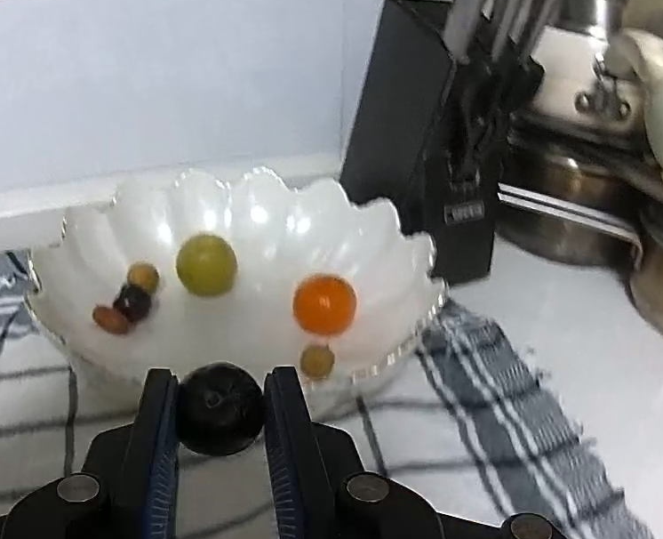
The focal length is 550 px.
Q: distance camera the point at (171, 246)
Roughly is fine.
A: about 45 centimeters
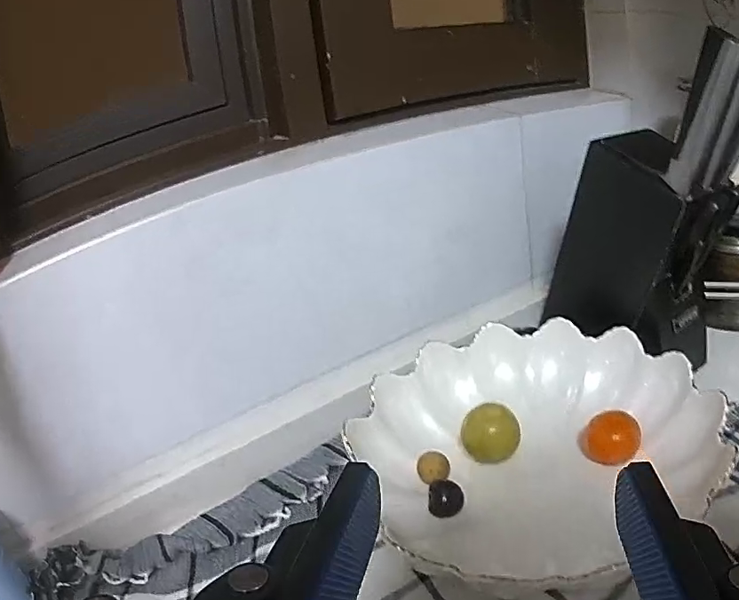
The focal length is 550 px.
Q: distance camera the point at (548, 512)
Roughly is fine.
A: about 36 centimeters
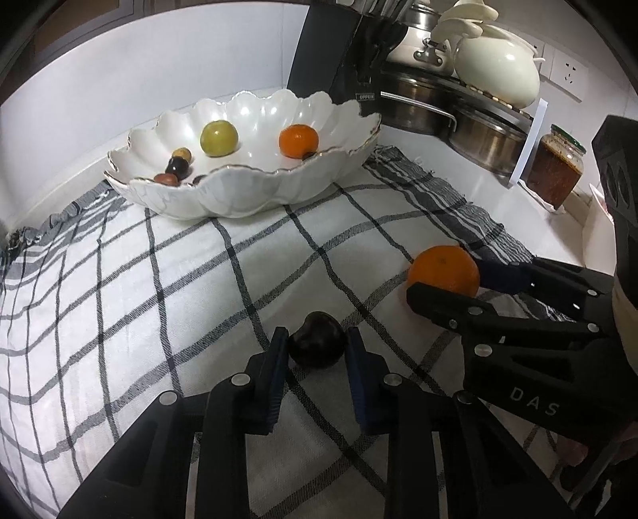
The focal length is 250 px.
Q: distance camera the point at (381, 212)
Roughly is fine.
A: about 21 centimeters
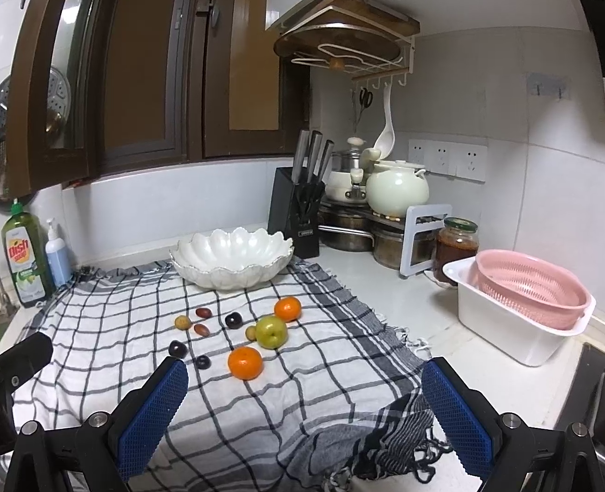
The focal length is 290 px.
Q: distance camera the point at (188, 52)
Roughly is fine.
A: about 67 centimeters
